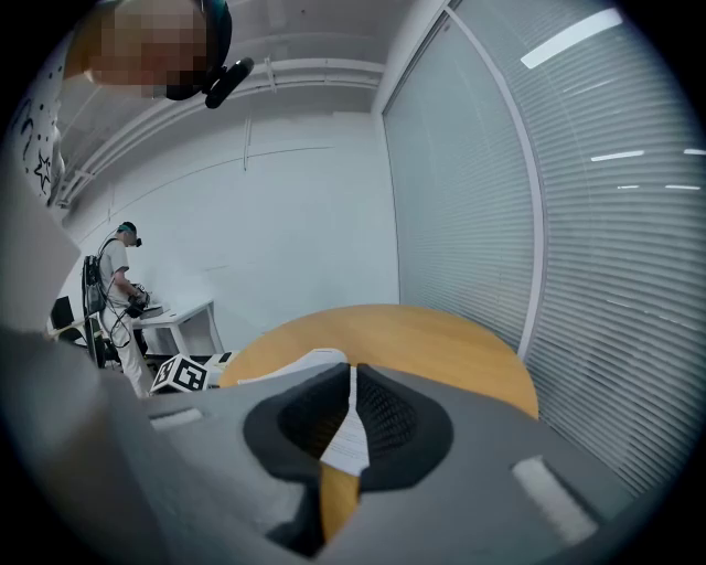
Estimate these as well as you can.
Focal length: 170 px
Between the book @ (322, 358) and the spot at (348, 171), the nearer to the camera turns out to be the book @ (322, 358).
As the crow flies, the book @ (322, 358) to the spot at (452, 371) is 14.2 inches.
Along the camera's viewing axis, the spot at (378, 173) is 59.7 inches out.
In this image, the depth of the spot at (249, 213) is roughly 56.9 inches.
